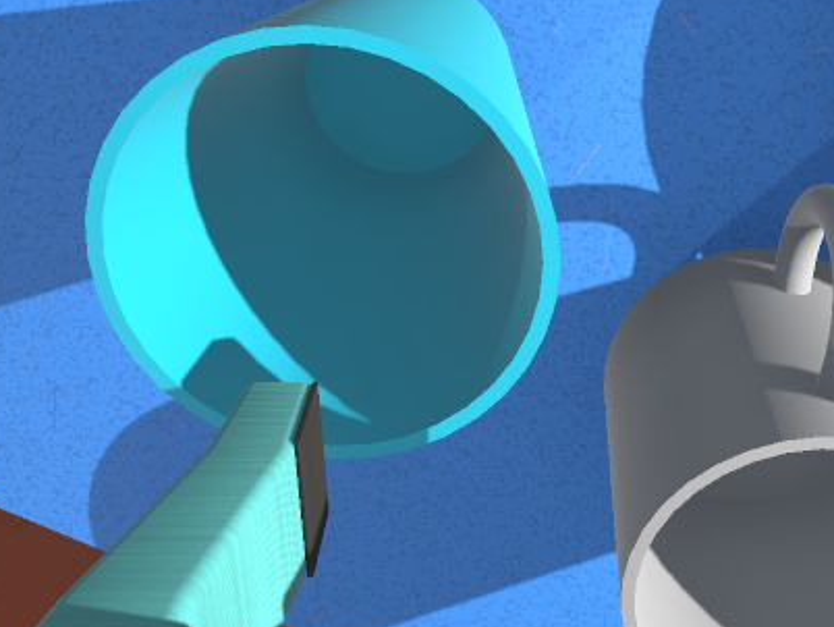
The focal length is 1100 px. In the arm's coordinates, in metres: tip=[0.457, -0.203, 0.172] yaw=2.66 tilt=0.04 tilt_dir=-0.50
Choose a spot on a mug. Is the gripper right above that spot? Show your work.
Mug: pixel (729, 405)
Spot straight below the gripper: (573, 113)
Gap right in the picture ~ 0.034 m
Gap up in the picture ~ -0.045 m
Picture right, in the arm's axes = (cos(yaw), sin(yaw)) = (cos(2.66), sin(2.66)) = (-0.886, 0.463)
Picture up, in the arm's axes = (-sin(yaw), cos(yaw)) = (-0.463, -0.886)
Move = gap right * picture right + gap up * picture up = 0.034 * (-0.886, 0.463) + (-0.045) * (-0.463, -0.886) = (-0.009, 0.056) m
Target = tip + move = (0.457, -0.203) + (-0.009, 0.056) = (0.448, -0.147) m
Length of the move = sqrt((-0.009)**2 + 0.056**2) = 0.057 m
Lined up (within 0.02 m)? 0.057 >= 0.02, so no
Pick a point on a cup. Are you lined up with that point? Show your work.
Cup: pixel (332, 216)
Spot straight below the gripper: (573, 113)
Gap right in the picture ~ -0.060 m
Gap up in the picture ~ -0.017 m
Picture right, in the arm's axes = (cos(yaw), sin(yaw)) = (cos(2.66), sin(2.66)) = (-0.886, 0.463)
Picture up, in the arm's axes = (-sin(yaw), cos(yaw)) = (-0.463, -0.886)
Move = gap right * picture right + gap up * picture up = -0.060 * (-0.886, 0.463) + (-0.017) * (-0.463, -0.886) = (0.061, -0.013) m
Target = tip + move = (0.457, -0.203) + (0.061, -0.013) = (0.518, -0.216) m
Length of the move = sqrt(0.061**2 + (-0.013)**2) = 0.062 m
Lined up (within 0.02 m)? 0.062 >= 0.02, so no
